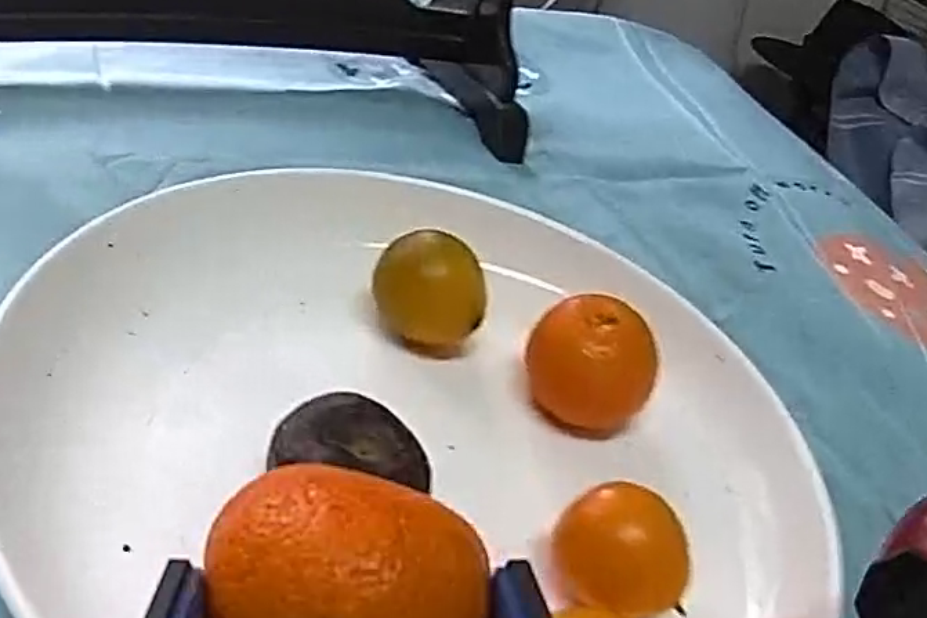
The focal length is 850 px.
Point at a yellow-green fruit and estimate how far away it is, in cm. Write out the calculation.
Location: (428, 288)
Endpoints: (423, 354), (435, 230)
Size in pixels = √((435 - 423)² + (354 - 230)²) = 125 px
Physical size ≈ 4.2 cm
Distance = focal length × physical size / size in pixels = 850 × 4.2 / 125 = 28.6 cm
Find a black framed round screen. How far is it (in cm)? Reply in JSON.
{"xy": [205, 10], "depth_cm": 42.0}
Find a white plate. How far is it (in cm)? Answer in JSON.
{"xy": [125, 373], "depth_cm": 25.3}
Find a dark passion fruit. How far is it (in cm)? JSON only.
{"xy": [348, 443], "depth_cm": 22.1}
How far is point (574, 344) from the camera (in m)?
0.264
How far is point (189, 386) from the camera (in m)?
0.261
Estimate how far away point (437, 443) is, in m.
0.264
